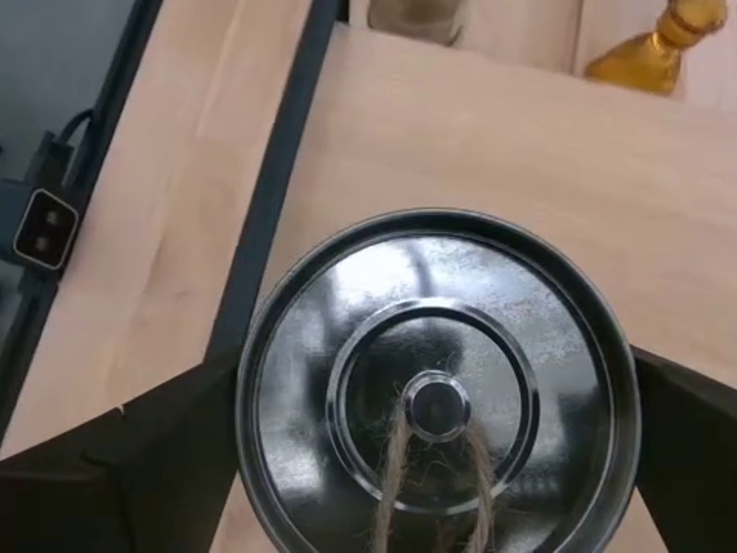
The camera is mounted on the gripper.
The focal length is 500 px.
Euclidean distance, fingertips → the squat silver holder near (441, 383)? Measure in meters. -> ~0.018 m
